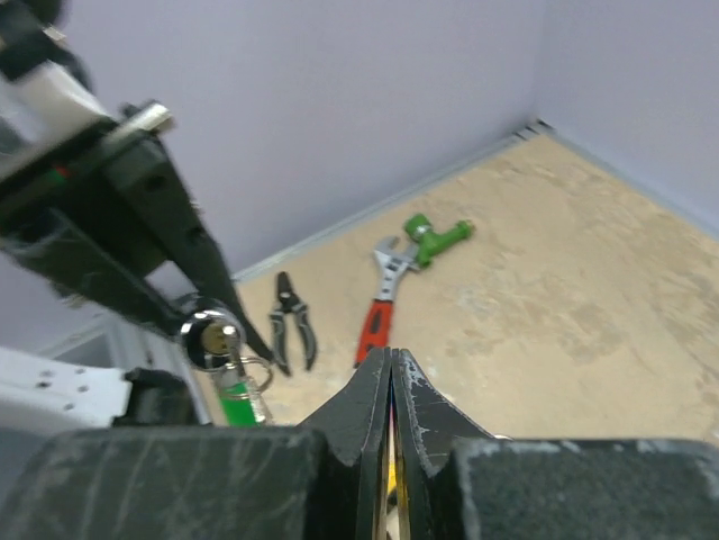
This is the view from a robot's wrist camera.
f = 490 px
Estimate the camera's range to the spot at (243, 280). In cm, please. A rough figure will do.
78 centimetres
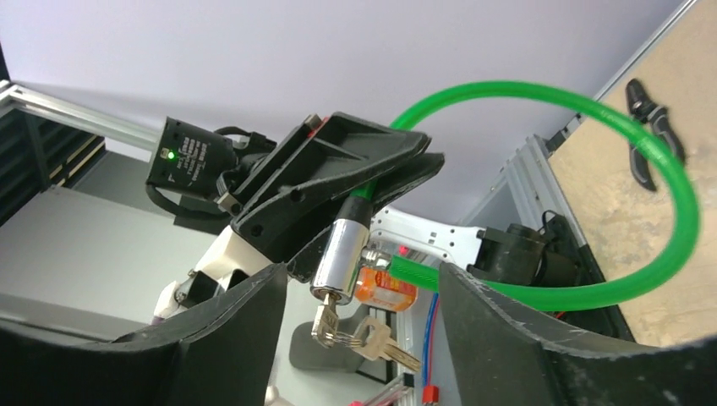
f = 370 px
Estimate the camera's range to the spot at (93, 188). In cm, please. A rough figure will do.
309 centimetres
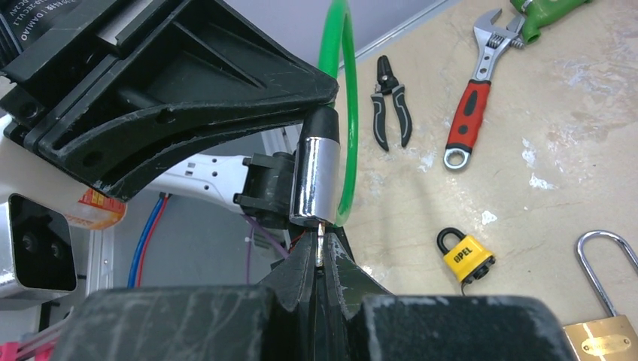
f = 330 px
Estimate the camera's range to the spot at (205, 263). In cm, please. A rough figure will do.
57 centimetres
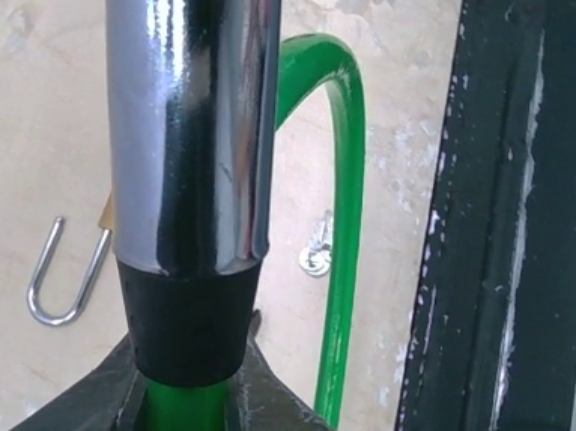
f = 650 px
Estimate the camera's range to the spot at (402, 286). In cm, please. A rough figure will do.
47 centimetres
